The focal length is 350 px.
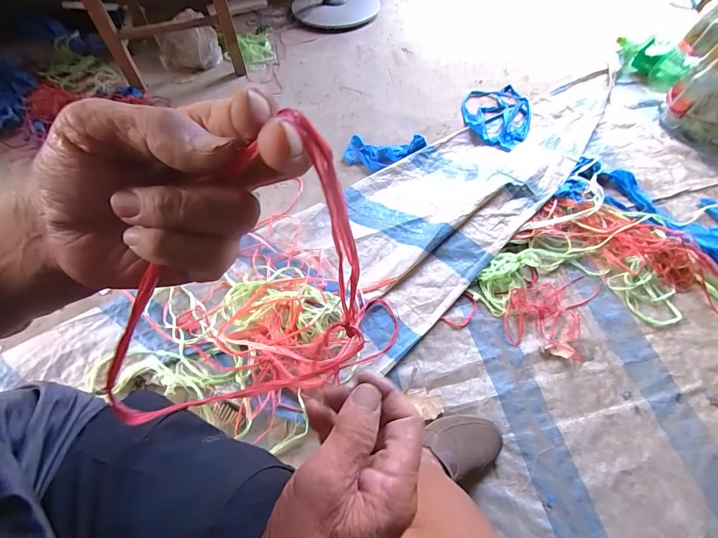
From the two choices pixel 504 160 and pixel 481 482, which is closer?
pixel 481 482

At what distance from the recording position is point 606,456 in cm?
70.2

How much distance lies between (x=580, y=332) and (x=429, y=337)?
1.208 feet

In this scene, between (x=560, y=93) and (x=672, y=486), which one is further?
(x=560, y=93)

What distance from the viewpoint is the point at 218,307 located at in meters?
0.828

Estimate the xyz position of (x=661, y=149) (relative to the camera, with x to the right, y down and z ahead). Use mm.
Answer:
(1065, -421, 1227)

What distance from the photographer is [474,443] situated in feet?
2.143

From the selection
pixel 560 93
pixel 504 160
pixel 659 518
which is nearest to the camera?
pixel 659 518

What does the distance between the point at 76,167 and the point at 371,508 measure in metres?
0.208

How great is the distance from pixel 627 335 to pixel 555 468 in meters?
0.379

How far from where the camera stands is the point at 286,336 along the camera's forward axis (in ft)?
2.382

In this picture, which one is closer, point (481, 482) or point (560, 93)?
point (481, 482)

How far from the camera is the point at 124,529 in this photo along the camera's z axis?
23.9 cm

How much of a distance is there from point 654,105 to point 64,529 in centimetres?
198.8

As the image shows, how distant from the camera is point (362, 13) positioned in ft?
5.865

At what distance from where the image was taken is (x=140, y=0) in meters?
1.769

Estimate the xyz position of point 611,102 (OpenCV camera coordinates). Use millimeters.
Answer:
(991, -655, 1368)

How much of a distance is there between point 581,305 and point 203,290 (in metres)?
0.958

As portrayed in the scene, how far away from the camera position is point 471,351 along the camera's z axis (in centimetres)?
80.5

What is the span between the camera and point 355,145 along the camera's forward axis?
46.65 inches

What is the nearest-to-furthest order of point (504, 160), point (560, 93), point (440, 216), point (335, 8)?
point (440, 216) < point (504, 160) < point (560, 93) < point (335, 8)

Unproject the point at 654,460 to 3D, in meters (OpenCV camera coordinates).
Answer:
(0.600, 0.387, 0.706)

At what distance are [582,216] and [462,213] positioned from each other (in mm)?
343
